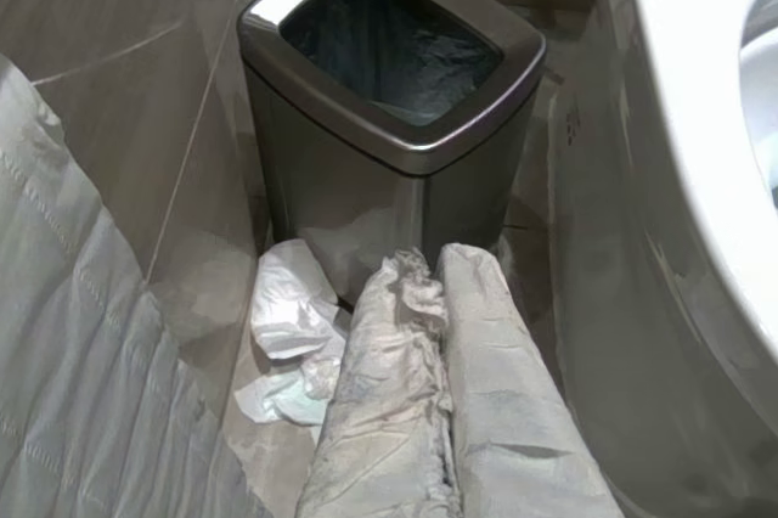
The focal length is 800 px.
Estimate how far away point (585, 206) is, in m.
0.802
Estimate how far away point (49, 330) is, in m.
0.218
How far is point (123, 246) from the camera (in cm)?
26.4
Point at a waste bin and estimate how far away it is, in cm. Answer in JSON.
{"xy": [389, 117], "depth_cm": 59.7}
